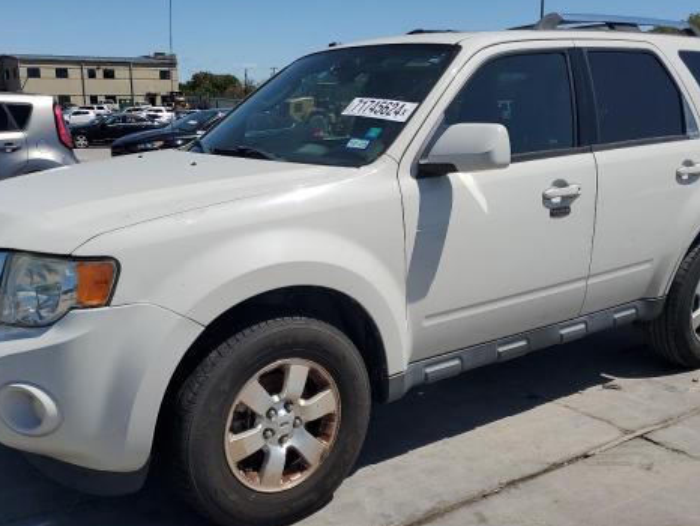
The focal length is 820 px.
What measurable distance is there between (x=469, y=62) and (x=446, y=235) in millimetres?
788

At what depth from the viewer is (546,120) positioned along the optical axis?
388 centimetres

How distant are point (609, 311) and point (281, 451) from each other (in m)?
2.08

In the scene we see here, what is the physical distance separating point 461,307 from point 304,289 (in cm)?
80

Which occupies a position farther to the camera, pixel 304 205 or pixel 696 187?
pixel 696 187

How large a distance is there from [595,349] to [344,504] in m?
2.69

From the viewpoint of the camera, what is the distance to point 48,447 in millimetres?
2669

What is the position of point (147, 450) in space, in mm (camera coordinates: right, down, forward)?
(-675, 625, 2718)

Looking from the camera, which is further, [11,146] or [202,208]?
[11,146]

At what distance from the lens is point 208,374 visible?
108 inches

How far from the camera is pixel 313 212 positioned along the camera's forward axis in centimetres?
303

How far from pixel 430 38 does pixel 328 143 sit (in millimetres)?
802

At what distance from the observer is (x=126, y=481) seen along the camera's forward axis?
2754 mm

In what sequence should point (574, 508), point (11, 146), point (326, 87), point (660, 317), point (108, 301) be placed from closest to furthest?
point (108, 301) < point (574, 508) < point (326, 87) < point (660, 317) < point (11, 146)

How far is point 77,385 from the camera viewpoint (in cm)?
258

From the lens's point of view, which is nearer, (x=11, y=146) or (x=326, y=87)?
(x=326, y=87)

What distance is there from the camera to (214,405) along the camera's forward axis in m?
2.77

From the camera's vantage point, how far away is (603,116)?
13.4 ft

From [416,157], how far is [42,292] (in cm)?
152

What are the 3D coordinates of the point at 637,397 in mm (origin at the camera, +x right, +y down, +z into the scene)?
(1580, 738, 4468)

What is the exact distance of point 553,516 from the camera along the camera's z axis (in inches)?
125

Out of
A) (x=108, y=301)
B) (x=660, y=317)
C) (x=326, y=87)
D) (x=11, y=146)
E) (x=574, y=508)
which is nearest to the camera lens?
(x=108, y=301)

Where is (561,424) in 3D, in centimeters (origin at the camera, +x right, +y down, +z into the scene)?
(106, 81, 409)
